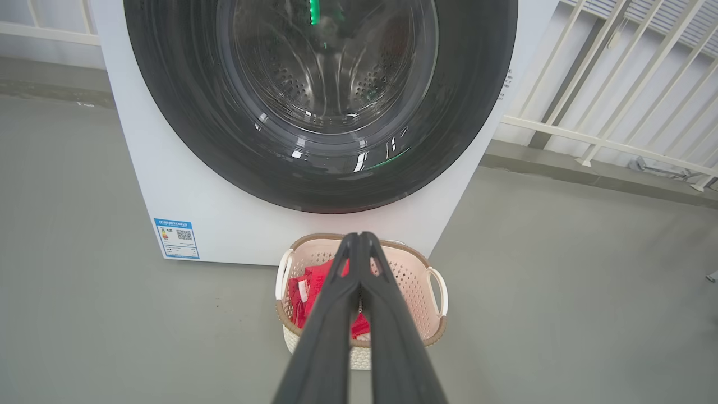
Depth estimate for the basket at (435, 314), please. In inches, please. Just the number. 20.2
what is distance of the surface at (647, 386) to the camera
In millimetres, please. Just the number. 637
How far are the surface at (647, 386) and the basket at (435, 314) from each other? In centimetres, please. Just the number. 63.2
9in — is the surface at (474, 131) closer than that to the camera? no
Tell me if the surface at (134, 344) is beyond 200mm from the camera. yes
